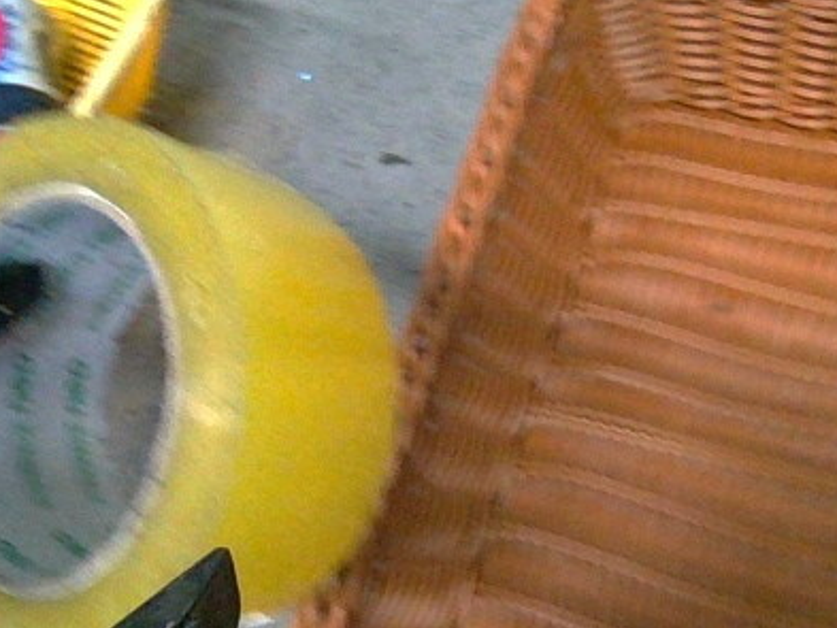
(1) The tape would end up on which side, right or left, if the picture were turned through 180°?
Solution: right
(2) Which side of the image is free of the tape, right or left?
Solution: right
